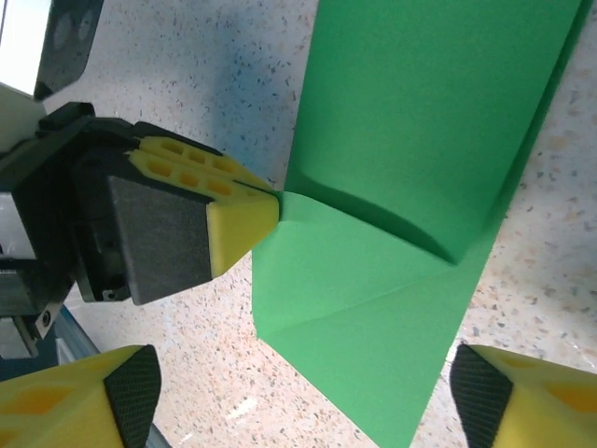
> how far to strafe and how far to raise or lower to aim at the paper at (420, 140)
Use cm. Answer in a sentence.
Getting the TCP in line with the paper at (420, 140) takes 4.1 cm to the right and 4.3 cm up.
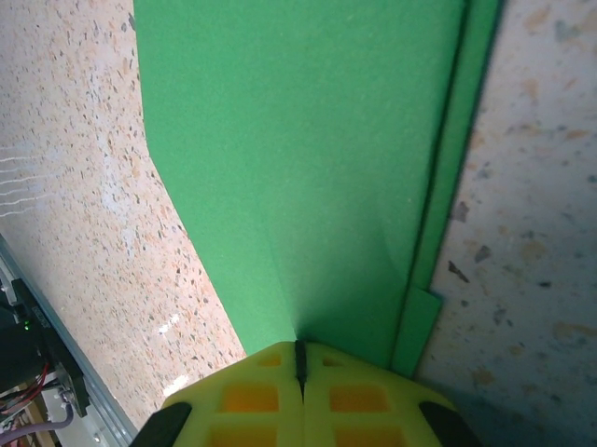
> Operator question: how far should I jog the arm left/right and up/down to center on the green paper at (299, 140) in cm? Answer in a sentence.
The horizontal and vertical correction to target the green paper at (299, 140) is 0.2 cm to the left and 5.5 cm up.
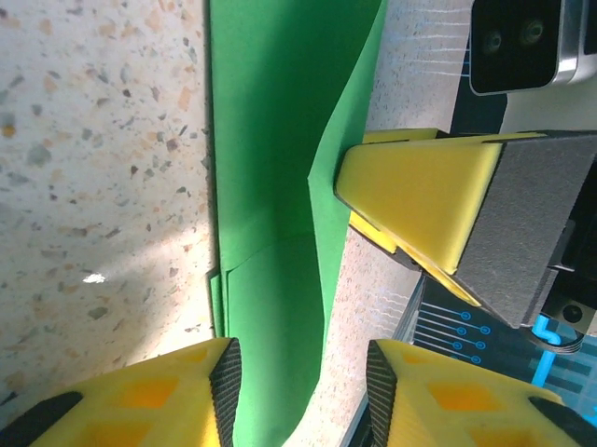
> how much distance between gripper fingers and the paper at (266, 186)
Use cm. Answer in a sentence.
Distance from the claw tips to the paper at (266, 186) is estimated at 5.3 cm.
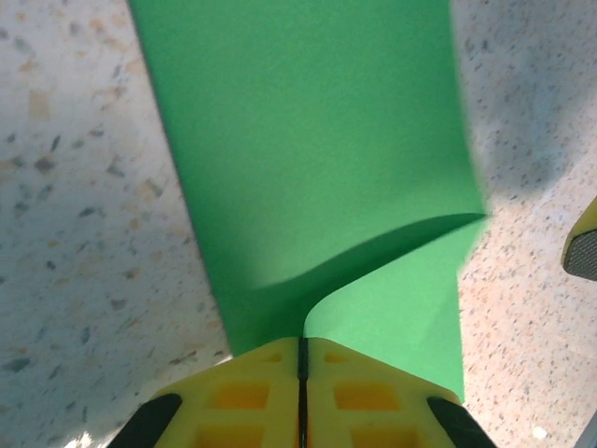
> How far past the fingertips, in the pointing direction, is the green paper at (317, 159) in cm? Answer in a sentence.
For the fingertips to be even with the green paper at (317, 159), the arm must advance 3.5 cm.
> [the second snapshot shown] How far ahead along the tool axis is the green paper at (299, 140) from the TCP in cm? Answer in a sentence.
Along the tool axis, the green paper at (299, 140) sits beyond the tool tip by 0.5 cm.
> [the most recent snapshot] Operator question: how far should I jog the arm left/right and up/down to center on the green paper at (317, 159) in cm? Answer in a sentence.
Centering the claw on the green paper at (317, 159) means moving it 0.4 cm to the right and 4.2 cm up.
